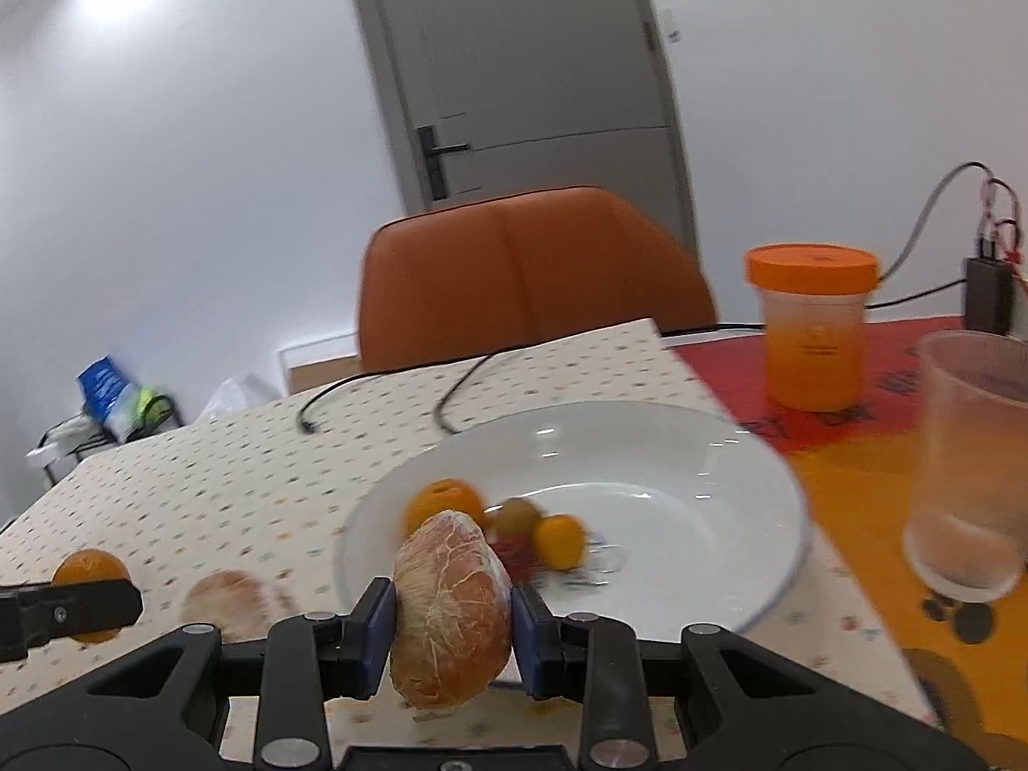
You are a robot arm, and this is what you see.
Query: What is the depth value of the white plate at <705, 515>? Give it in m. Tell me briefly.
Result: From where the picture was taken, the white plate at <705, 515> is about 0.246 m away.
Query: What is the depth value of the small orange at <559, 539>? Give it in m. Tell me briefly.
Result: From where the picture was taken, the small orange at <559, 539> is about 0.237 m away.
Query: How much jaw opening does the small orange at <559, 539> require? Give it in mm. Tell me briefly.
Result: For the small orange at <559, 539>, the width is 23 mm.
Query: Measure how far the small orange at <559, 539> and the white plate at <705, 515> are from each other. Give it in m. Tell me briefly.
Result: distance from the small orange at <559, 539> to the white plate at <705, 515> is roughly 0.074 m
